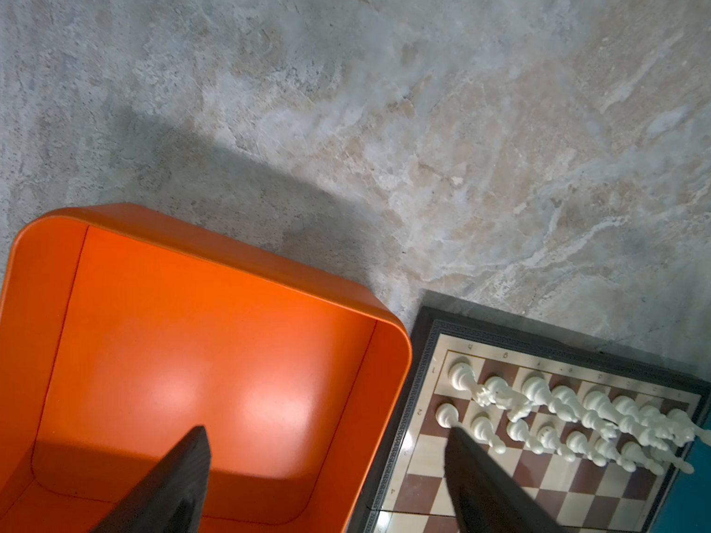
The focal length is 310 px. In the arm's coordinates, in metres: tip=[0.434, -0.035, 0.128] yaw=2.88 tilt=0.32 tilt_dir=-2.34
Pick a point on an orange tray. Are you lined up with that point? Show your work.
Orange tray: pixel (160, 328)
Spot straight below the gripper: (294, 310)
Error right in the picture ≈ -0.082 m
Error up in the picture ≈ -0.005 m
Picture right, in the arm's axes = (cos(yaw), sin(yaw)) = (cos(2.88), sin(2.88)) = (-0.966, 0.259)
Picture up, in the arm's axes = (-sin(yaw), cos(yaw)) = (-0.259, -0.966)
Move = error right × picture right + error up × picture up = -0.082 × (-0.966, 0.259) + (-0.005) × (-0.259, -0.966) = (0.081, -0.016) m
Target = tip + move = (0.434, -0.035) + (0.081, -0.016) = (0.515, -0.051) m
Length of the move = √(0.081² + (-0.016)²) = 0.083 m
Lined up (within 0.02 m)? 0.083 ≥ 0.02, so no
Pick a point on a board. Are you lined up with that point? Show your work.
Board: pixel (594, 499)
Spot straight below the gripper: (294, 310)
Error right in the picture ≈ 0.260 m
Error up in the picture ≈ -0.176 m
Picture right, in the arm's axes = (cos(yaw), sin(yaw)) = (cos(2.88), sin(2.88)) = (-0.966, 0.259)
Picture up, in the arm's axes = (-sin(yaw), cos(yaw)) = (-0.259, -0.966)
Move = error right × picture right + error up × picture up = 0.260 × (-0.966, 0.259) + (-0.176) × (-0.259, -0.966) = (-0.206, 0.237) m
Target = tip + move = (0.434, -0.035) + (-0.206, 0.237) = (0.228, 0.202) m
Length of the move = √((-0.206)² + 0.237²) = 0.314 m
Lined up (within 0.02 m)? 0.314 ≥ 0.02, so no
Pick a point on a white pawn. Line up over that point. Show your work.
White pawn: pixel (548, 436)
Spot straight below the gripper: (294, 310)
Error right in the picture ≈ 0.193 m
Error up in the picture ≈ -0.102 m
Picture right, in the arm's axes = (cos(yaw), sin(yaw)) = (cos(2.88), sin(2.88)) = (-0.966, 0.259)
Picture up, in the arm's axes = (-sin(yaw), cos(yaw)) = (-0.259, -0.966)
Move = error right × picture right + error up × picture up = 0.193 × (-0.966, 0.259) + (-0.102) × (-0.259, -0.966) = (-0.160, 0.149) m
Target = tip + move = (0.434, -0.035) + (-0.160, 0.149) = (0.274, 0.114) m
Length of the move = √((-0.160)² + 0.149²) = 0.219 m
Lined up to begin with (within 0.02 m)? 0.219 ≥ 0.02, so no
